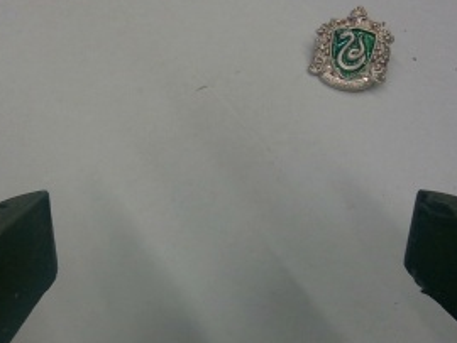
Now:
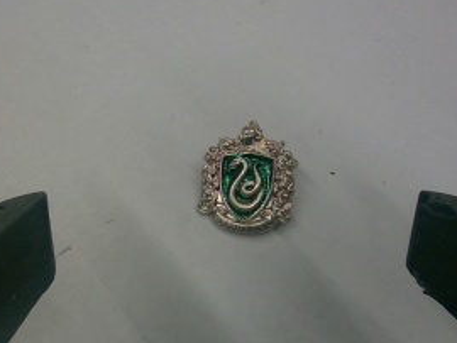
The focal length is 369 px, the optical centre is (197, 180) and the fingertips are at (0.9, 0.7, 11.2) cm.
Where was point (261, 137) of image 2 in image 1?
[366, 18]
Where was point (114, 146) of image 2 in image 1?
[239, 22]
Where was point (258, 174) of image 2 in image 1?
[362, 44]
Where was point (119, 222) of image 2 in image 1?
[245, 73]
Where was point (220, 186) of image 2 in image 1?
[330, 52]
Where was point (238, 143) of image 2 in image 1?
[347, 21]
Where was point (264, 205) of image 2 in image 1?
[365, 68]
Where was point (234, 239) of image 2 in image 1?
[336, 93]
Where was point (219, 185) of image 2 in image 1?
[329, 51]
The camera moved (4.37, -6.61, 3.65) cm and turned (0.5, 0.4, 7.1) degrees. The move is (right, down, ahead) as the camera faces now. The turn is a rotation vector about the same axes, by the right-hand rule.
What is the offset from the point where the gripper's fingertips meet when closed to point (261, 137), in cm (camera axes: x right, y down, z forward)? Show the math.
Same point in image 1: (366, 18)
Lens distortion: small
Corrected for the turn = (366, 18) rotated by (-0.5, -0.4, -7.1) degrees = (341, 3)
Disparity in y = 3 - 137 = -134 px
Pixels from centre = 3 - 180 = -177 px
Depth = (focal length * move down - pixels from centre * move ahead) / disparity = (369 * (-6.61) - (-177) * 3.65) / (-134) = (-2439.09 - (-646.05)) / (-134) = -1793.04 / (-134) = 13.4 cm
Right of the camera = (x - centre x) * depth / focal length = (261 - 197) * 13.4 / 369 = 2.3 cm
Down from the camera = (y - centre y) * depth / focal length = (137 - 180) * 13.4 / 369 = -1.6 cm
Offset = (right, down, depth) - fingertips = (2.3, -1.6, 13.4) - (0.9, 0.7, 11.2) = (1.4, -2.3, 2.2) cm
Between the fingers? no
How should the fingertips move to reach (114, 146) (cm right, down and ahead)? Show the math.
Same point in image 1: (239, 22)
Lens distortion: small
Corrected for the turn = (239, 22) rotated by (-0.5, -0.4, -7.1) degrees = (217, 22)
Disparity in y = 22 - 146 = -124 px
Pixels from centre = 22 - 180 = -158 px
Depth = (focal length * move down - pixels from centre * move ahead) / disparity = (369 * (-6.61) - (-158) * 3.65) / (-124) = (-2439.09 - (-576.7)) / (-124) = -1862.39 / (-124) = 15.0 cm
Right of the camera = (x - centre x) * depth / focal length = (114 - 197) * 15.0 / 369 = -3.4 cm
Down from the camera = (y - centre y) * depth / focal length = (146 - 180) * 15.0 / 369 = -1.4 cm
Offset = (right, down, depth) - fingertips = (-3.4, -1.4, 15.0) - (0.9, 0.7, 11.2) = (-4.3, -2.1, 3.8) cm
Between the fingers? no
